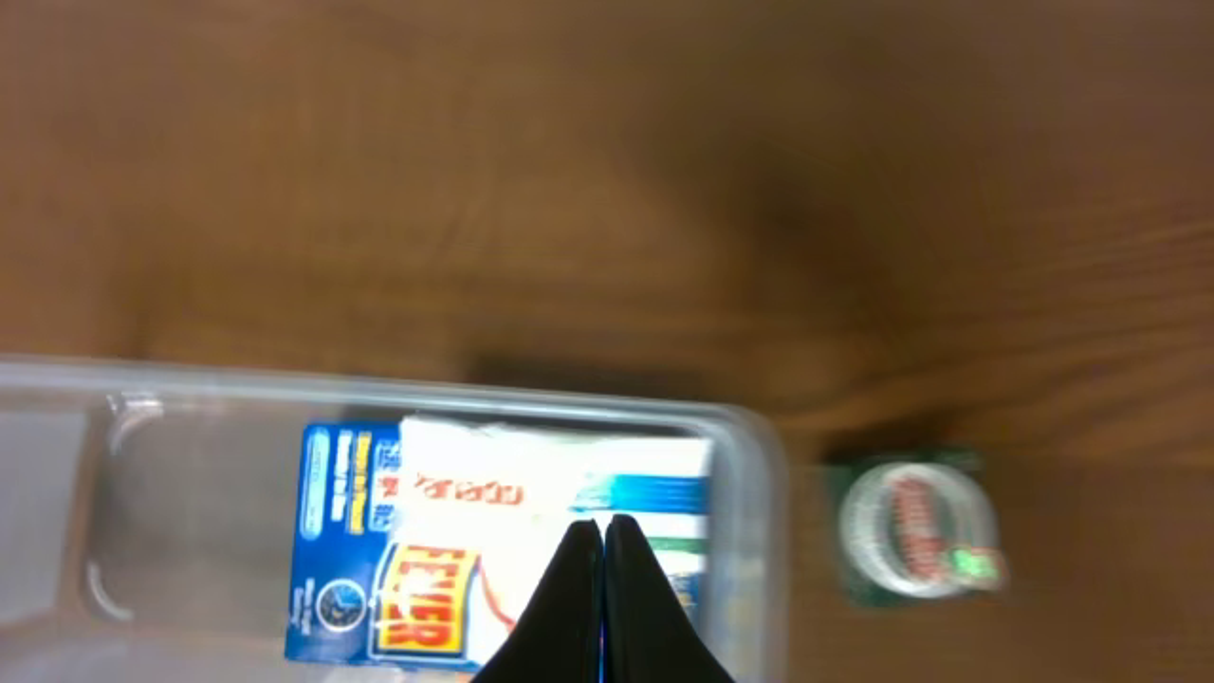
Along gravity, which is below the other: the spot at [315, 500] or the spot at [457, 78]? The spot at [457, 78] is lower.
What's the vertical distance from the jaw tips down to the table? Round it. The drop is 21 cm.
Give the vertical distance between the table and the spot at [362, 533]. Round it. It's 3 cm up.
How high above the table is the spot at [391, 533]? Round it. Its height is 3 cm.
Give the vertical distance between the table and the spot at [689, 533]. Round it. Its height is 5 cm.
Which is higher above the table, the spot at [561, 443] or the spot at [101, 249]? The spot at [561, 443] is higher.
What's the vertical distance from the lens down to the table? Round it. The camera is at 30 cm.
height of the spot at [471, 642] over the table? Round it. It's 3 cm up.
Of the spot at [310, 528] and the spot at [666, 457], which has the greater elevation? The spot at [666, 457] is higher.
